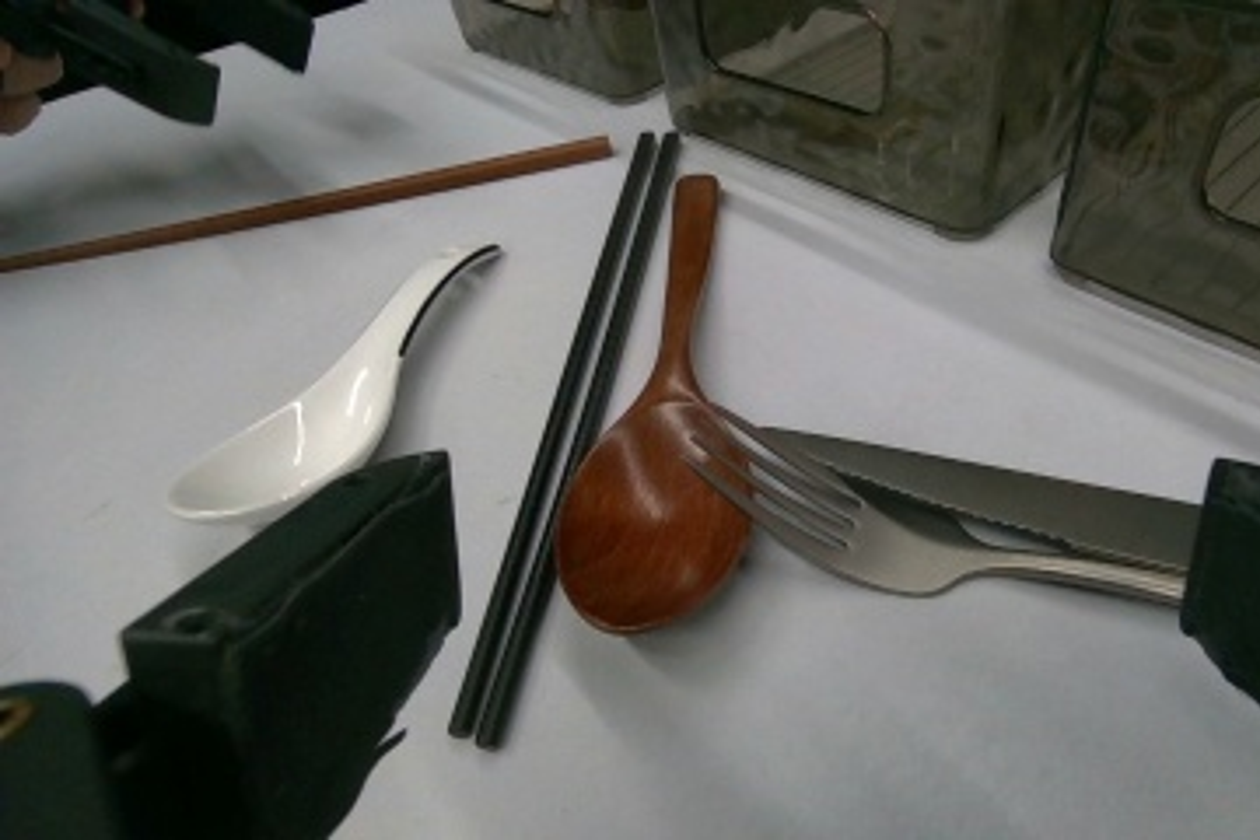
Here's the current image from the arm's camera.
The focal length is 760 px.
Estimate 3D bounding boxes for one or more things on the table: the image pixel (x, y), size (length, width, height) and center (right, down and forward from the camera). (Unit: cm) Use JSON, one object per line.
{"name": "brown wooden spoon", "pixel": [642, 537], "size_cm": [17.1, 3.9, 1.7], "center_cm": [1.1, -2.1, 20.7]}

